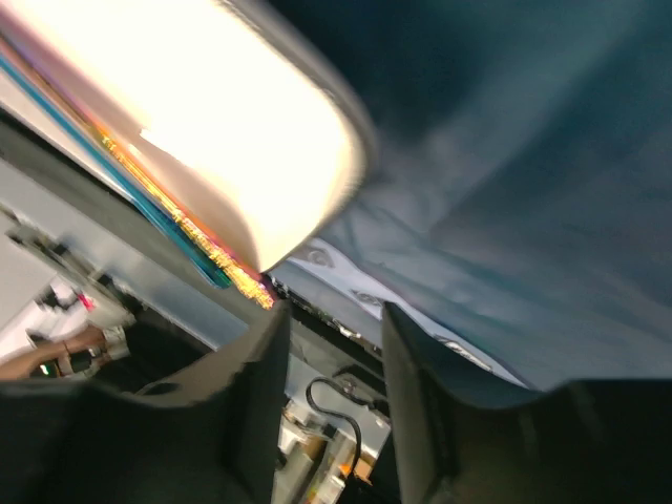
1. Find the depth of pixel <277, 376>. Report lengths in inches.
Approximately 4.4in.
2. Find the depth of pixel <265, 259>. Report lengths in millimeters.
187mm from the camera.
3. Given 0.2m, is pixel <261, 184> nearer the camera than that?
yes
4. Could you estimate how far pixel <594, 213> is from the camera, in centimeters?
About 11.0cm from the camera.
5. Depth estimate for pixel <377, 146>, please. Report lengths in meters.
Its depth is about 0.133m.
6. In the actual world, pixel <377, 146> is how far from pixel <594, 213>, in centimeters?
Estimated: 6.6cm.
